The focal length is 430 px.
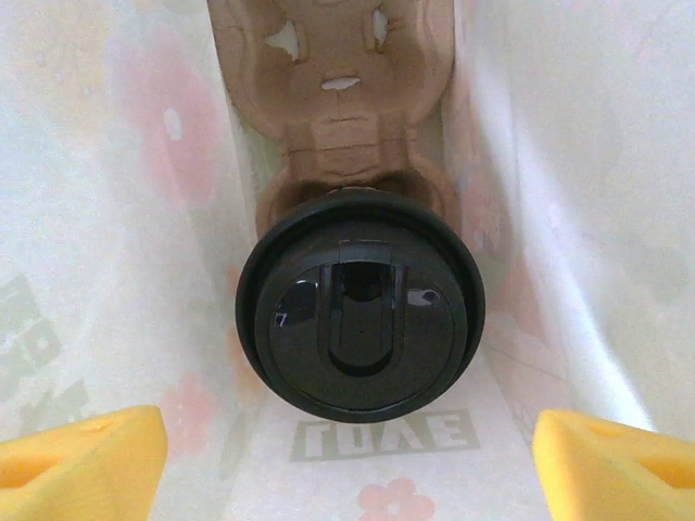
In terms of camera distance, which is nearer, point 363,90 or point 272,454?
point 272,454

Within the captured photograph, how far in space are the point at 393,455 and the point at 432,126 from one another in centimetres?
16.7

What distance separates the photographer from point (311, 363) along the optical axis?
0.472 ft

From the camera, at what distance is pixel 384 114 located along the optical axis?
217 mm

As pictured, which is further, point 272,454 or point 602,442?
point 272,454

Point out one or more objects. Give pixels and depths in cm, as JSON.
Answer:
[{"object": "brown cardboard carrier", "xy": [331, 103], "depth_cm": 22.0}, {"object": "takeout coffee", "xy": [358, 317], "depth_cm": 13.7}]

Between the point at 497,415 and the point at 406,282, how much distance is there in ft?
0.275

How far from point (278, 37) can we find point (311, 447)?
0.630ft

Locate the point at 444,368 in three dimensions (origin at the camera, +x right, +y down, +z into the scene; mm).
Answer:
(33, 35, 145)

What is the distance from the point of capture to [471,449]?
16.2cm

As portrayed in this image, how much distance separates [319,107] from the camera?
0.721 feet

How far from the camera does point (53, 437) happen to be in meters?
0.075

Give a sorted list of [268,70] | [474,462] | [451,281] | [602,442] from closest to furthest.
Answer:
[602,442] < [451,281] < [474,462] < [268,70]

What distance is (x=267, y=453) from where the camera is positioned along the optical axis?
0.175 m

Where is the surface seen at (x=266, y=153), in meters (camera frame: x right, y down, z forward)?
(-0.044, -0.061, 0.235)

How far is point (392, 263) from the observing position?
13.1 cm

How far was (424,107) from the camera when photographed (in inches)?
8.45

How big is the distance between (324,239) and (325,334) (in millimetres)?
31
